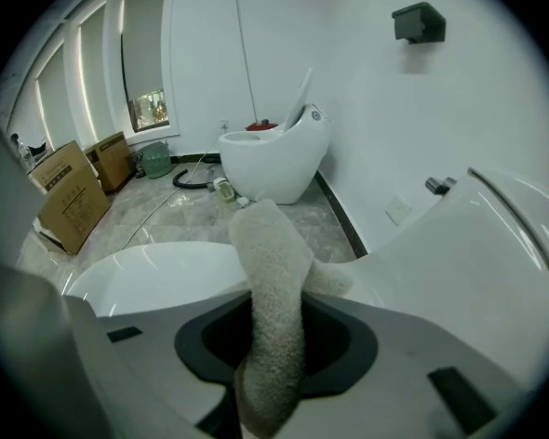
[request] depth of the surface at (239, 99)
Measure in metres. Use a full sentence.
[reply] The surface at (239, 99) sits 1.111 m from the camera.
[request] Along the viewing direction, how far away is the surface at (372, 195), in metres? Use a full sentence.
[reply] Seen from the camera, the surface at (372, 195) lies at a depth of 0.606 m.
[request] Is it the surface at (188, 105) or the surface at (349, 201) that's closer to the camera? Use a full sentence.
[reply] Looking at the surface at (188, 105) and the surface at (349, 201), the camera sits closer to the surface at (349, 201).
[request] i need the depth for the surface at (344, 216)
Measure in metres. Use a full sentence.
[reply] The surface at (344, 216) appears at a camera distance of 0.843 m.
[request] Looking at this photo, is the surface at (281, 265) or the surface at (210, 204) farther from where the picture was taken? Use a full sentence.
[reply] Measured from the camera, the farther of the surface at (281, 265) and the surface at (210, 204) is the surface at (210, 204).
